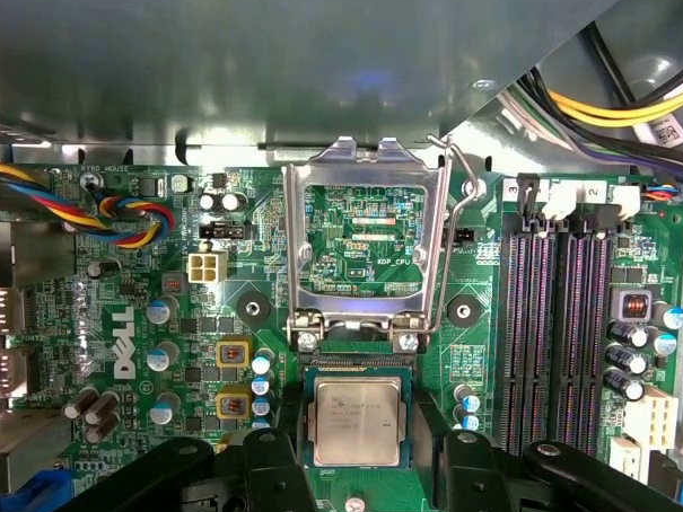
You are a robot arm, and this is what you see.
Of the two, pixel x=8, y=162 and pixel x=472, y=46, which one is farther back? Tell me briefly.
Of the pair pixel x=8, y=162 and pixel x=472, y=46, the one farther out is pixel x=8, y=162.
Does the flat green circuit board seen at x=488, y=368 lie beyond 0.09 m of the camera?
yes
Could you tell me how far apart the flat green circuit board seen at x=488, y=368 and pixel x=649, y=413 really are (metres)? Tell me briefly.
From the flat green circuit board seen at x=488, y=368 to pixel x=649, y=413 it is 0.056 m.
Is pixel x=108, y=380 less than 0.4 m away from where the picture was taken?
yes
Tell me the distance from the viewpoint to pixel x=535, y=327. Give it in metres. Tell me briefly.
The estimated depth of pixel x=535, y=327 from the camera is 0.157 m.
